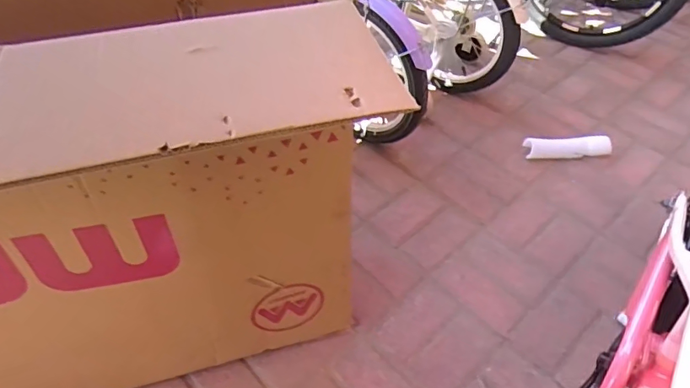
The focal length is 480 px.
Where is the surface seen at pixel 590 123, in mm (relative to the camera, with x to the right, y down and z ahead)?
(682, -196, 1343)

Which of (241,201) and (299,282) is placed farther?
(299,282)

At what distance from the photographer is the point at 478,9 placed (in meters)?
1.261

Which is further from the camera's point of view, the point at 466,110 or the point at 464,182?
the point at 466,110

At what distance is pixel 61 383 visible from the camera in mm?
828

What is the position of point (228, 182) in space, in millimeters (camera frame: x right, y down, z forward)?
(-142, -14, 586)

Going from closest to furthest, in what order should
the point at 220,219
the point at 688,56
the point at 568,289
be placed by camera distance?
the point at 220,219, the point at 568,289, the point at 688,56

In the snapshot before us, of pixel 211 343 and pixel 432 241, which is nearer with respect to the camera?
pixel 211 343

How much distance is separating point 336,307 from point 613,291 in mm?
587

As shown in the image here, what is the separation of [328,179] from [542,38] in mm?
1257

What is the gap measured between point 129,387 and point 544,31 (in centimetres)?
156.6

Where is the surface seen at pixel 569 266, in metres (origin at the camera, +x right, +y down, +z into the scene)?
(0.486, 0.156, 1.043)

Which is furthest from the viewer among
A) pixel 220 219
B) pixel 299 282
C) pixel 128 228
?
pixel 299 282

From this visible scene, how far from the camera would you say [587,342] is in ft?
3.062

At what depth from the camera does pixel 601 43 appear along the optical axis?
1521mm

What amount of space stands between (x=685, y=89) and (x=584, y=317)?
89.7 centimetres

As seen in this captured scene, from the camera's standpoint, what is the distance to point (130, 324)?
2.421 ft

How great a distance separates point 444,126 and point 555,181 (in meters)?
0.309

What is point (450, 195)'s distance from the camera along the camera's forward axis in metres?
1.161

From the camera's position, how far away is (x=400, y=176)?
119.0cm

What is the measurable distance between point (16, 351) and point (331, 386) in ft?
1.658

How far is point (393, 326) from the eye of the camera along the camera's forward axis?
949 millimetres

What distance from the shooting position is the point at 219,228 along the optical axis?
633mm
